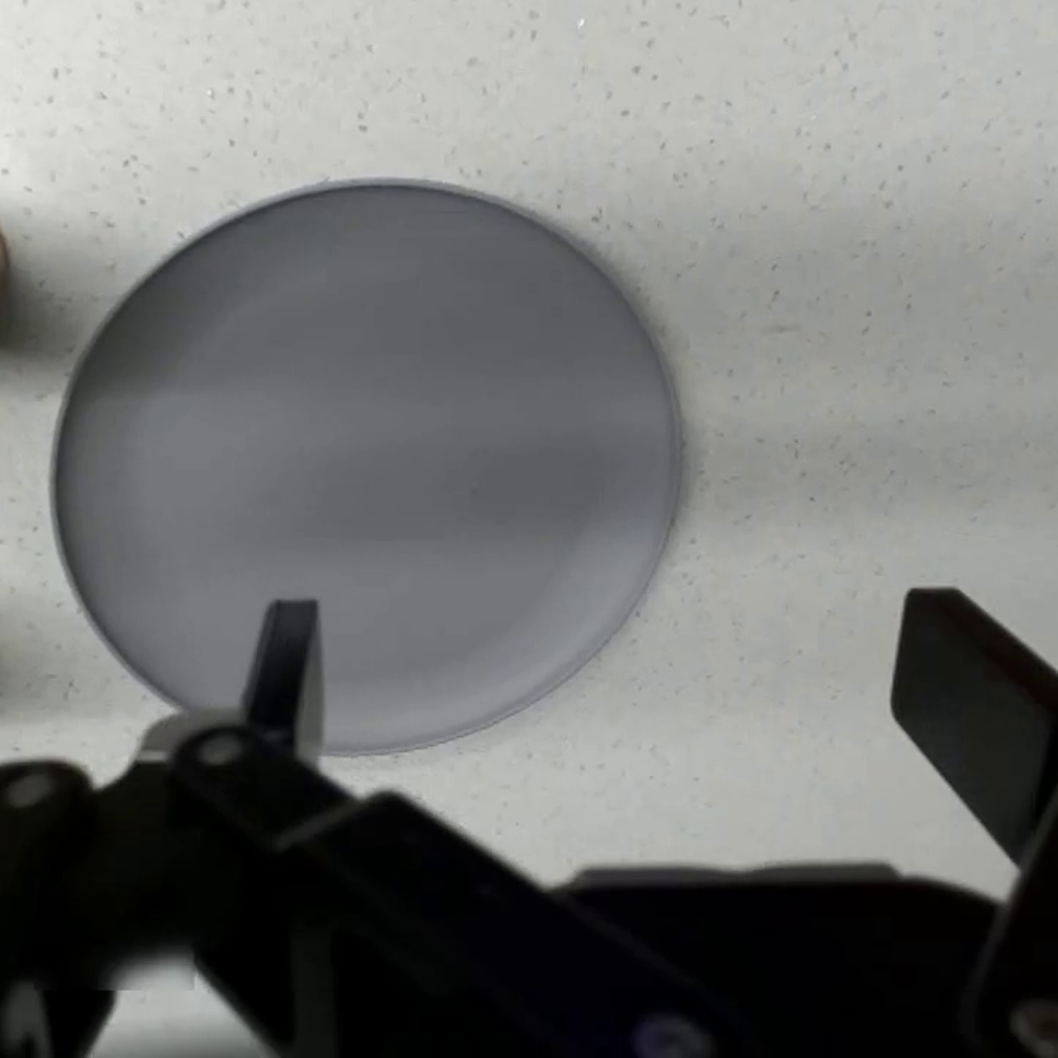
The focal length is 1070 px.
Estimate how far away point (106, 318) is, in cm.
39.6
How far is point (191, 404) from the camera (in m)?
0.430
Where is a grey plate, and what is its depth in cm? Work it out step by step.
Position in the image: (369, 420)
Edge pixels: (73, 374), (660, 551)
Apparent size = √((660 - 73)² + (551 - 374)²) = 613 px
Physical size ≈ 26.6 cm
Depth = focal length · physical size / apparent size = 1070 · 26.6 / 613 = 46.4 cm
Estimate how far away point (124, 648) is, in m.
0.464
